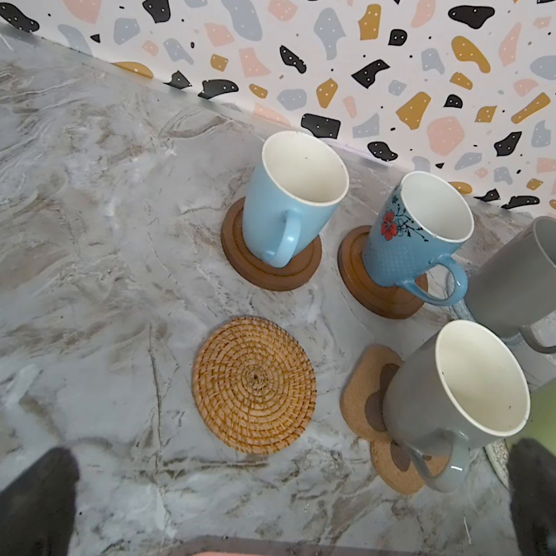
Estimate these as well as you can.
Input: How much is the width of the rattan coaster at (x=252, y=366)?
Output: Roughly 0.105 meters.
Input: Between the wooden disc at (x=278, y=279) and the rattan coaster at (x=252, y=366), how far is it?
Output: About 0.085 meters.
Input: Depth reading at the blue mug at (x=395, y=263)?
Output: 0.433 meters, roughly.
